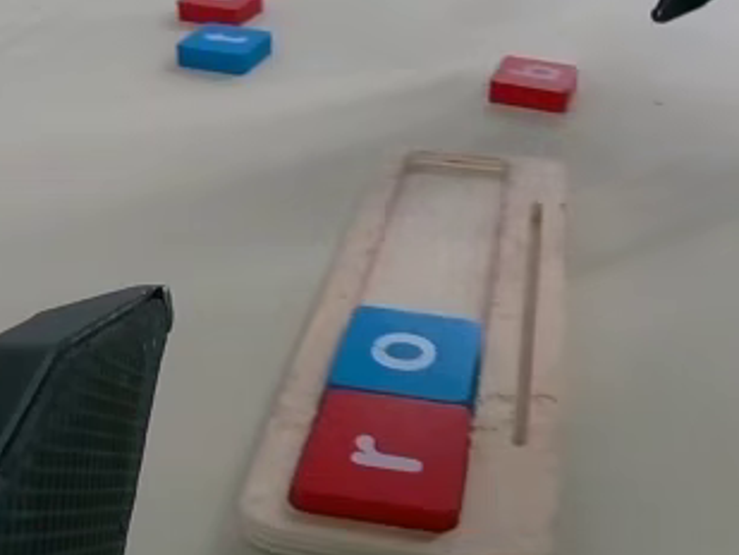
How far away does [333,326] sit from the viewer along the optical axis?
25.6cm

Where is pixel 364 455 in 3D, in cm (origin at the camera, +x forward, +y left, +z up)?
(20.3, 0.1, -3.8)

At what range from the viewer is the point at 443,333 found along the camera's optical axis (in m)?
0.24

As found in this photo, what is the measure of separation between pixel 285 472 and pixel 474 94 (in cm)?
24.7

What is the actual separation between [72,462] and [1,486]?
0.01m

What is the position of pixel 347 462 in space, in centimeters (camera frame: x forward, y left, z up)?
(20.1, 0.4, -3.9)

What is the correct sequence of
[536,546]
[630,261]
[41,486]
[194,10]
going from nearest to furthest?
[41,486], [536,546], [630,261], [194,10]

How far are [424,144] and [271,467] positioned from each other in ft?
0.62

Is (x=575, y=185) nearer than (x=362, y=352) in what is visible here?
No

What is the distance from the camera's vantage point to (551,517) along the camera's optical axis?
0.20m

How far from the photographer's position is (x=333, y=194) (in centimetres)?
32.8

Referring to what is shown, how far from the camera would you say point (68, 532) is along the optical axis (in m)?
0.07

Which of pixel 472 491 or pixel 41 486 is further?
pixel 472 491

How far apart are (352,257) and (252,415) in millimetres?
72

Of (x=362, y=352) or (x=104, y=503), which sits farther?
(x=362, y=352)

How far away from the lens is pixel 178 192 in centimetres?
32.7

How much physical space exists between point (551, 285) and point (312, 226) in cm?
8.2

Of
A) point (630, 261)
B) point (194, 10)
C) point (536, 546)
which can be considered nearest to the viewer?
point (536, 546)

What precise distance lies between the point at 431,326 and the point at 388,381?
0.03 metres

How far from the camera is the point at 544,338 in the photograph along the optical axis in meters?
0.25

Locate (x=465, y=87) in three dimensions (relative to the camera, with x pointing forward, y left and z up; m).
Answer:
(0.420, -0.043, 0.085)

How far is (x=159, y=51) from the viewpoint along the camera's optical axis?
17.49 inches

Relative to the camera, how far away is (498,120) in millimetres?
390
